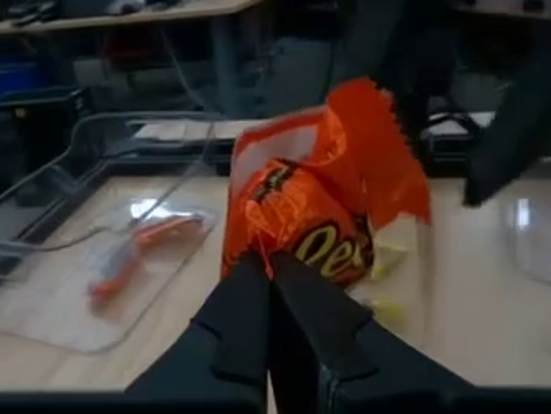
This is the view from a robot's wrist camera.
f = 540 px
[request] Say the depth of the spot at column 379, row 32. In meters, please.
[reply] That's 0.163 meters.
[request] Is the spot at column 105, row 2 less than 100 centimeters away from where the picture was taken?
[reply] Nope
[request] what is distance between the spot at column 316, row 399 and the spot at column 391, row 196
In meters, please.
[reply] I get 0.070 meters.
